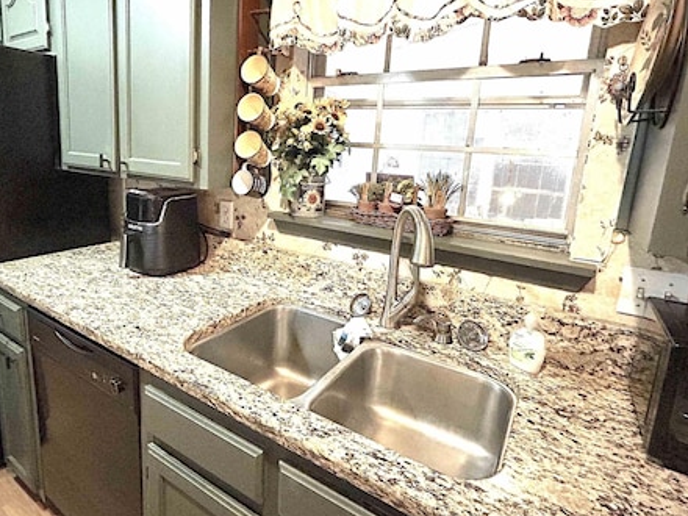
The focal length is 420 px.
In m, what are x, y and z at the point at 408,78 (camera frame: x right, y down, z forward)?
(0.20, -0.59, 1.36)

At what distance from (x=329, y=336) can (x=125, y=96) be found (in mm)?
1116

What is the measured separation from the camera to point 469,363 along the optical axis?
1.11 meters

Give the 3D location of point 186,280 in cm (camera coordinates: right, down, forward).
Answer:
(-58, 8, 147)

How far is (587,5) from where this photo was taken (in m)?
0.97

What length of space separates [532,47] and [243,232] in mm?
1132

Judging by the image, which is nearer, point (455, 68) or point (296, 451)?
point (296, 451)

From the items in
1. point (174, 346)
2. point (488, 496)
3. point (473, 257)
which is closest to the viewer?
point (488, 496)

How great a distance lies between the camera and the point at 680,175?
2.45 ft

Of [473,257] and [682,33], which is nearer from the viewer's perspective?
[682,33]

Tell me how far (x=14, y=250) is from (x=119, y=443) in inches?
37.3

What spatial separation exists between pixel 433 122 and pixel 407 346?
72 centimetres

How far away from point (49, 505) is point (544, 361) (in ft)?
5.95

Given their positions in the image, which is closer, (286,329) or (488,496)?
(488,496)

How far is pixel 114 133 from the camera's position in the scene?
1432 mm

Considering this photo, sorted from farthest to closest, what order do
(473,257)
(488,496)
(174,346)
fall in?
(473,257), (174,346), (488,496)

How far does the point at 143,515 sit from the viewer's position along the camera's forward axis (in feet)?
3.73

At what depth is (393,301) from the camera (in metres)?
1.19

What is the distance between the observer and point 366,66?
1426 mm

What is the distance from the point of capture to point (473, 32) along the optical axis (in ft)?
4.12

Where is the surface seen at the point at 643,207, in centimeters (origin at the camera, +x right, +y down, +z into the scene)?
(59, -11, 92)

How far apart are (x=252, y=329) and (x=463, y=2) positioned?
108 centimetres

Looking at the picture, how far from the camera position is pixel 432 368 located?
112 cm
